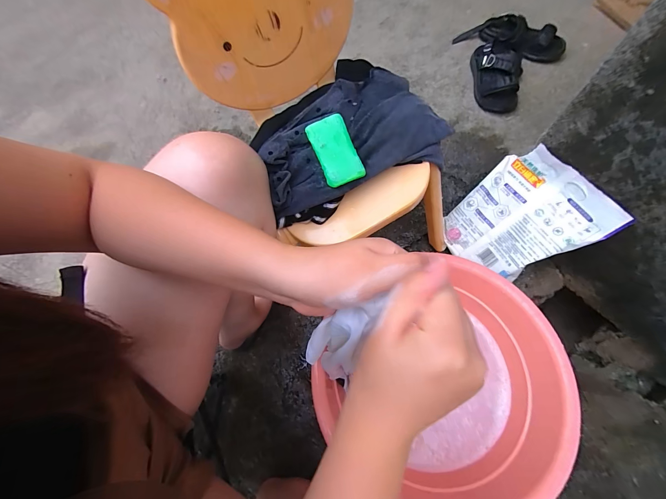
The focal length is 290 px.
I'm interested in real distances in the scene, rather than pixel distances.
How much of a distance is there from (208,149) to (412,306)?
11.06 inches

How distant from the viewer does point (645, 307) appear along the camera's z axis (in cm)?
57.2

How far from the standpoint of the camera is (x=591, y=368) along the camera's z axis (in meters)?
0.713

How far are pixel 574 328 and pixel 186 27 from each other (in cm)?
109.7

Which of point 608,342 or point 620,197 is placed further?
point 608,342

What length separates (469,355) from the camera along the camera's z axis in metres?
0.156

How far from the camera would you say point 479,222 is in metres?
0.680

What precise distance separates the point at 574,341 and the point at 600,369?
85 mm

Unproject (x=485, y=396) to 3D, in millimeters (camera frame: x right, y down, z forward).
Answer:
(301, 292, 573)

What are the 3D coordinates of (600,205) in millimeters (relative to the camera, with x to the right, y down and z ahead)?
(495, -82, 537)

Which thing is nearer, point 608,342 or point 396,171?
point 396,171

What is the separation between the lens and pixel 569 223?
570mm

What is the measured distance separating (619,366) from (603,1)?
0.949 meters

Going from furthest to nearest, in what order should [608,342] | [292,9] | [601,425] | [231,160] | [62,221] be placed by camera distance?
[608,342] > [601,425] > [292,9] > [231,160] > [62,221]

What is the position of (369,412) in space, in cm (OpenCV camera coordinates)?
(2.2, 9.8, 17.5)

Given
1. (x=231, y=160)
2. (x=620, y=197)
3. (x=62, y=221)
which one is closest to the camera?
(x=62, y=221)

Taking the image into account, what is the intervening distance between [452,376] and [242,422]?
59.8cm

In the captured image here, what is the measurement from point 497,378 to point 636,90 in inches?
20.75

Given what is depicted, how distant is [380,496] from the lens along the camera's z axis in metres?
0.165

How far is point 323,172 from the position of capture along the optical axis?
44.4cm

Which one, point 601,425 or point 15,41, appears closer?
point 601,425

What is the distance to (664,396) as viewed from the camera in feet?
1.999

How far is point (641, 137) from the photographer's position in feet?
1.445
